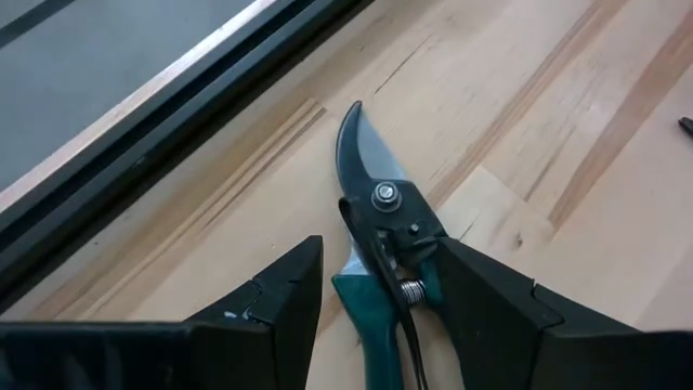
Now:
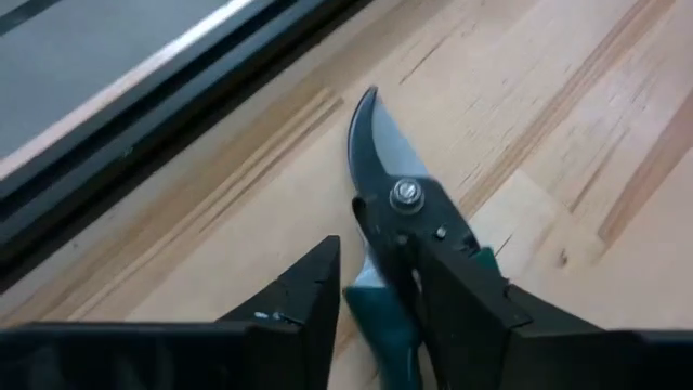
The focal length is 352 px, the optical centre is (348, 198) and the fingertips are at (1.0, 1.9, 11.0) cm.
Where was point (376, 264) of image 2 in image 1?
[360, 255]
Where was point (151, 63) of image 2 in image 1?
[156, 83]
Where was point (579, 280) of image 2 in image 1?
[534, 258]
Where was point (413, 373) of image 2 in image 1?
[391, 345]
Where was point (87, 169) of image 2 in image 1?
[103, 179]
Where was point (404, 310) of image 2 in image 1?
[385, 293]
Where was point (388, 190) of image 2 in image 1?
[370, 192]
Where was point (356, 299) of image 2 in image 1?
[342, 284]
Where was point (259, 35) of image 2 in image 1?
[252, 54]
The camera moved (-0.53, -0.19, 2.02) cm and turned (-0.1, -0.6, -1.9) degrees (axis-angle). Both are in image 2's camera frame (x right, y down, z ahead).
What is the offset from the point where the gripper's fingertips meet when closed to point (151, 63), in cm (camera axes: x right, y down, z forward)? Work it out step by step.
Same point in image 1: (156, 83)
Lens distortion: small
Corrected for the turn = (156, 83) rotated by (0.1, 0.6, 1.9) degrees = (165, 77)
Parallax in x = 165 − 151 = 14 px
Pixels from centre = 165 − 348 = -183 px
Depth = (focal length × move right − pixels from centre × move ahead) / parallax = (352 × (-0.53) − (-183) × 2.02) / 14 = (-186.56 − (-369.66)) / 14 = 183.1 / 14 = 13.1 cm
Right of the camera ≈ -7.5 cm
Down from the camera ≈ -5.1 cm
From the fingertips = (right, down, depth) − fingertips = (-7.5, -5.1, 13.1) − (1.0, 1.9, 11.0) = (-8.5, -7.0, 2.1) cm
Between the fingers? no
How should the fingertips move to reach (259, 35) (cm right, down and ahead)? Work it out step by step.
Same point in image 1: (252, 54)
Lens distortion: small
Corrected for the turn = (252, 54) rotated by (0.1, 0.6, 1.9) degrees = (261, 51)
Parallax in y = 51 − 35 = 16 px
Pixels from centre = 51 − 198 = -147 px
Depth = (focal length × move down − pixels from centre × move ahead) / parallax = (352 × (-0.19) − (-147) × 2.02) / 16 = (-66.88 − (-296.94)) / 16 = 230.06 / 16 = 14.4 cm
Right of the camera = (x − centre x) × depth / focal length = (259 − 348) × 14.4 / 352 = -3.6 cm
Down from the camera = (y − centre y) × depth / focal length = (35 − 198) × 14.4 / 352 = -6.7 cm
From the fingertips = (right, down, depth) − fingertips = (-3.6, -6.7, 14.4) − (1.0, 1.9, 11.0) = (-4.6, -8.6, 3.4) cm
Between the fingers? no
